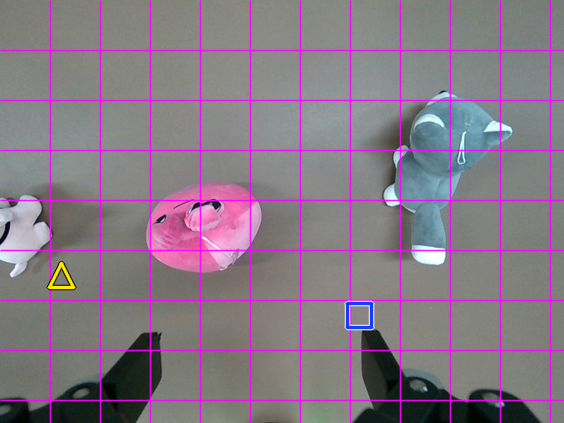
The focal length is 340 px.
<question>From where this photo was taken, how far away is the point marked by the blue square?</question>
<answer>673 mm</answer>
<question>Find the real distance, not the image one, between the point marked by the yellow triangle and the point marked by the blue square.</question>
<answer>589 mm</answer>
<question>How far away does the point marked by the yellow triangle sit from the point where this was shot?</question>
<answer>656 mm</answer>
